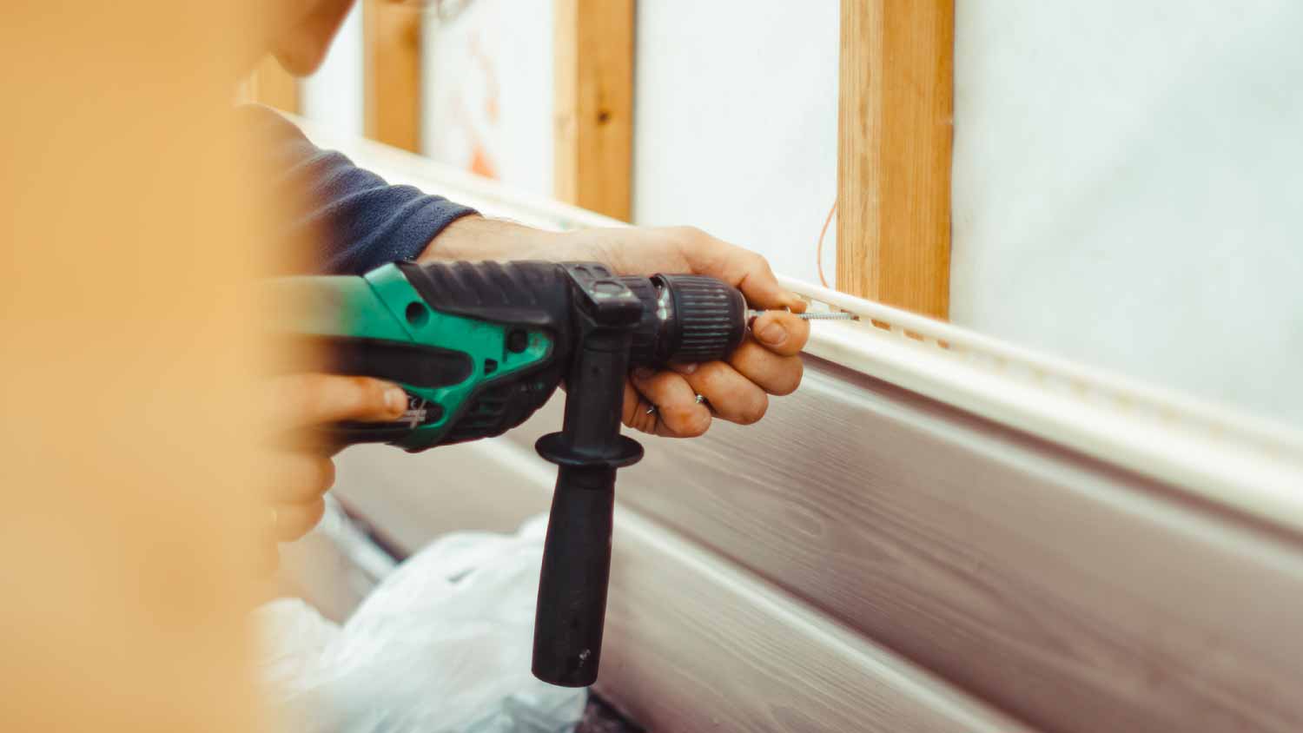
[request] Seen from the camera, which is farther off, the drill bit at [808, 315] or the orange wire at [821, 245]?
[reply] The orange wire is more distant.
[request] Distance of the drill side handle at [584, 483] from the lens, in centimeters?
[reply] Roughly 59.2 cm from the viewpoint.
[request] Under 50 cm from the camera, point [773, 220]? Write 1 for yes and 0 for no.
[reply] 0
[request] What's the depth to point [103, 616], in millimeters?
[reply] 296 mm from the camera.
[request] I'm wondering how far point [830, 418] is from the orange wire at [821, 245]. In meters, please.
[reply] Looks like 0.283 m.
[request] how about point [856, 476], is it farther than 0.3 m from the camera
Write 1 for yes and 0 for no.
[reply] 1
